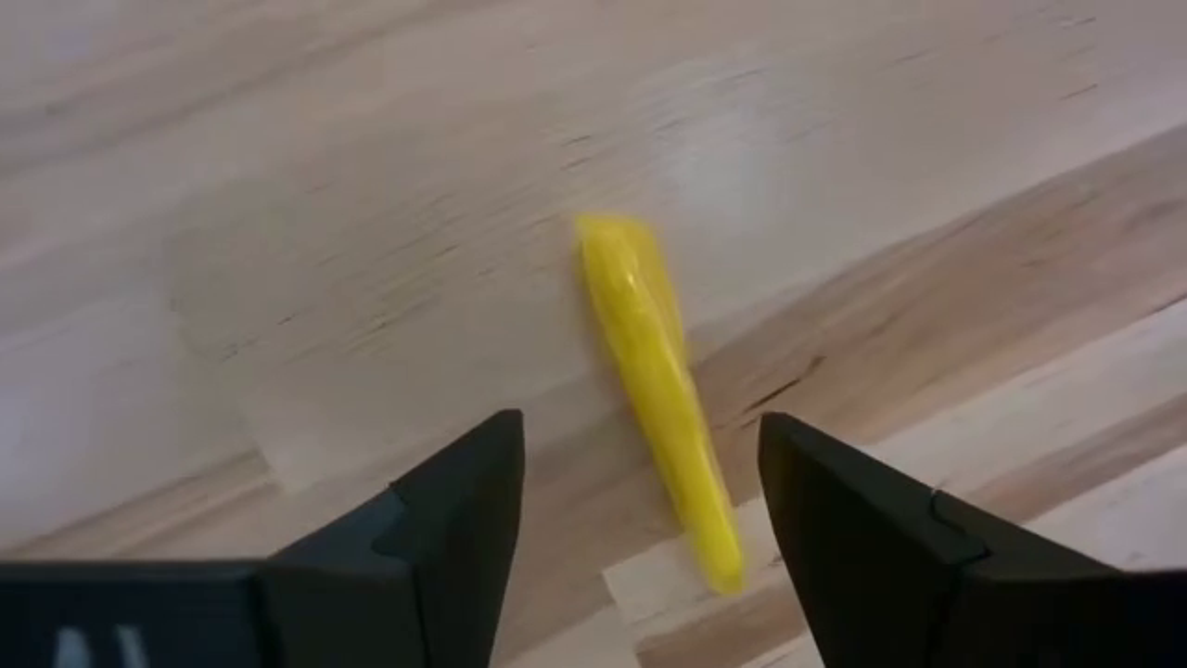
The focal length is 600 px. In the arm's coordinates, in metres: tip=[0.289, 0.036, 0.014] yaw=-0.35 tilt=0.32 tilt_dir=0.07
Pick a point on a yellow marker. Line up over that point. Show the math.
Yellow marker: pixel (633, 294)
Where the gripper would land: (645, 436)
Gap right in the picture ≈ -0.004 m
Gap up in the picture ≈ 0.027 m
Picture right, in the arm's axes = (cos(yaw), sin(yaw)) = (cos(-0.35), sin(-0.35)) = (0.939, -0.343)
Picture up, in the arm's axes = (-sin(yaw), cos(yaw)) = (0.343, 0.939)
Move = gap right × picture right + gap up × picture up = -0.004 × (0.939, -0.343) + 0.027 × (0.343, 0.939) = (0.006, 0.027) m
New position = tip + move = (0.289, 0.036) + (0.006, 0.027) = (0.295, 0.063) m
Length of the move = √(0.006² + 0.027²) = 0.028 m
Lined up before moving (within 0.02 m)? 0.028 ≥ 0.02, so no
